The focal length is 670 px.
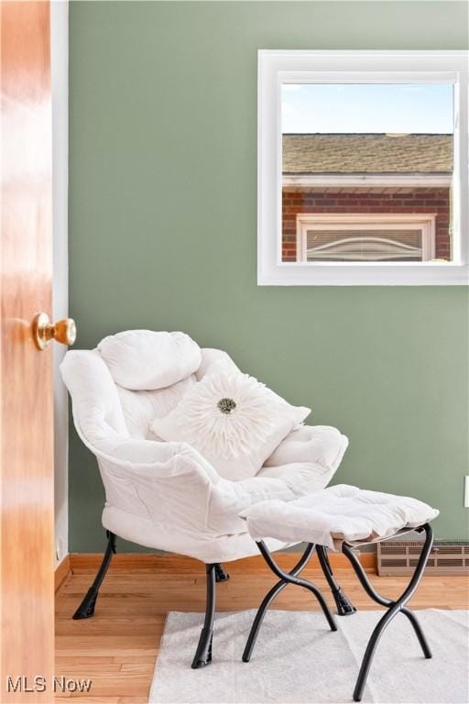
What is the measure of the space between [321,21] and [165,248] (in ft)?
4.23

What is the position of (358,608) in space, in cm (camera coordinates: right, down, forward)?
(49, 100, 262)

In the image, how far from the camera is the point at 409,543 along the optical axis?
3.05 meters

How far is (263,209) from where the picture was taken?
125 inches

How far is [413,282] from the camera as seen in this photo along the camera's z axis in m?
3.15

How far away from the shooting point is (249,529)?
1971 millimetres

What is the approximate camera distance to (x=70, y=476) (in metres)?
3.12

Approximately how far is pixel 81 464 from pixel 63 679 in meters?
1.19

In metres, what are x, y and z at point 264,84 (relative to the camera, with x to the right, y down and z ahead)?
(0.14, -1.25, 3.14)

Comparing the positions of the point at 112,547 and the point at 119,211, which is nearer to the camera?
the point at 112,547

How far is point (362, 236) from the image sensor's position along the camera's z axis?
3.24 m

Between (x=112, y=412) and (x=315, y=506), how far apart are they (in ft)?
2.89

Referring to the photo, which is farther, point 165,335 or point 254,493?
point 165,335

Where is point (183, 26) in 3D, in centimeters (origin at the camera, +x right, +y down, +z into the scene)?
(-24, -152, 313)

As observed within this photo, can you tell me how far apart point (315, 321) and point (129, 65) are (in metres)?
1.48

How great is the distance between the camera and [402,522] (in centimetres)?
196

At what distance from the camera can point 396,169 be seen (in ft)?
10.7

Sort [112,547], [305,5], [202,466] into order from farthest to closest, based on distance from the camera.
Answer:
[305,5] > [112,547] > [202,466]

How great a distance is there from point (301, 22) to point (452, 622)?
8.76 ft

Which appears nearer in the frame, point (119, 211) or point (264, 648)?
point (264, 648)

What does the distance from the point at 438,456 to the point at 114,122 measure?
219 centimetres

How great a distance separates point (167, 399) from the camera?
285 centimetres

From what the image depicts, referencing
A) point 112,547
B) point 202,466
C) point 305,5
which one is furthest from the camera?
point 305,5
